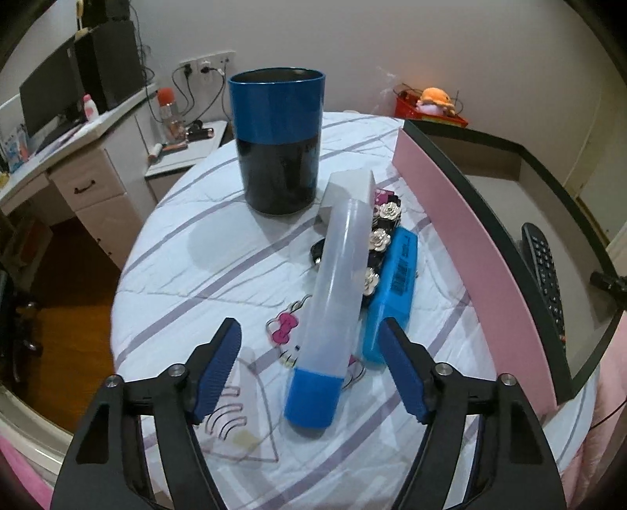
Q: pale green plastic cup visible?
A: No.
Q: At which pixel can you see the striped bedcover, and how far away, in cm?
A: (188, 258), 16.9 centimeters
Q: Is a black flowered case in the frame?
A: Yes.
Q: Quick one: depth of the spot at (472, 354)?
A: ~12.9 centimeters.
